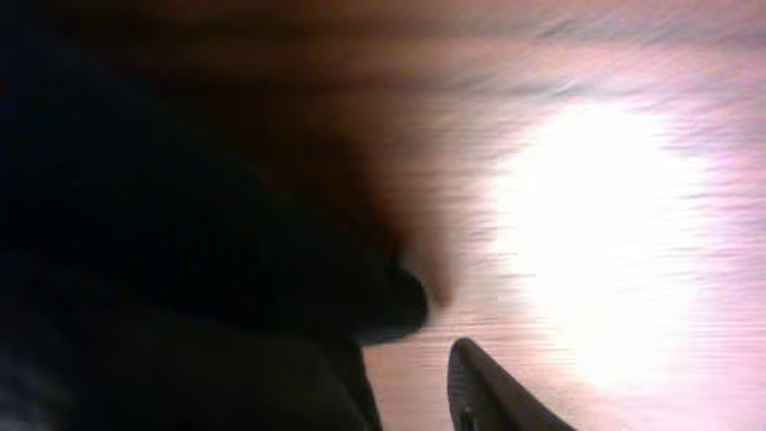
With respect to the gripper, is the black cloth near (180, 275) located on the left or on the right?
left

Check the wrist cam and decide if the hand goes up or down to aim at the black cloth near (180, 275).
up

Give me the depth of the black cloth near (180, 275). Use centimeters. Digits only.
7.0

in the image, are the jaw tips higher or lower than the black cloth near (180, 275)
lower

